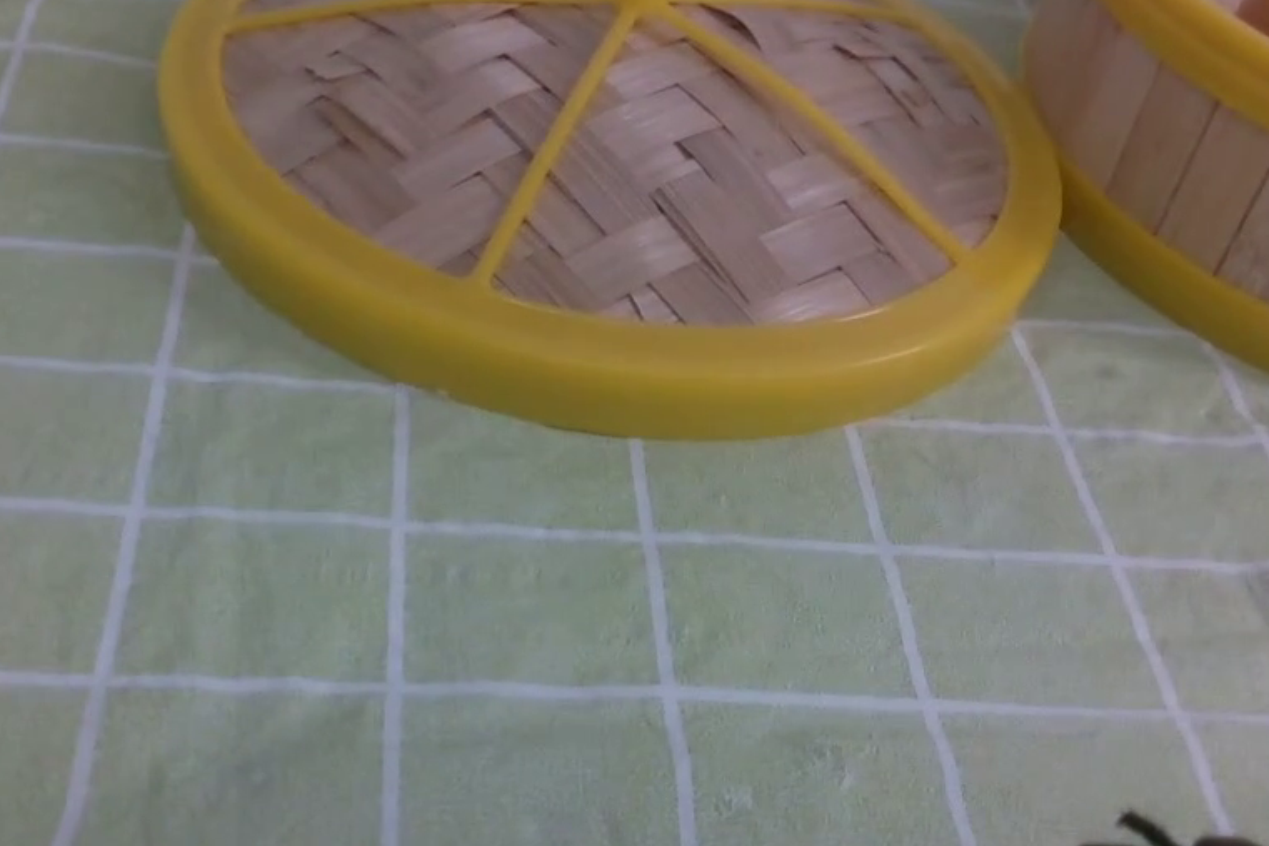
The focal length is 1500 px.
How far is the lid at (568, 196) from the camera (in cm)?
36.9
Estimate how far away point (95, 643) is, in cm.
26.4
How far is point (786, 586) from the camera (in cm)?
30.0
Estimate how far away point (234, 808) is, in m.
0.24
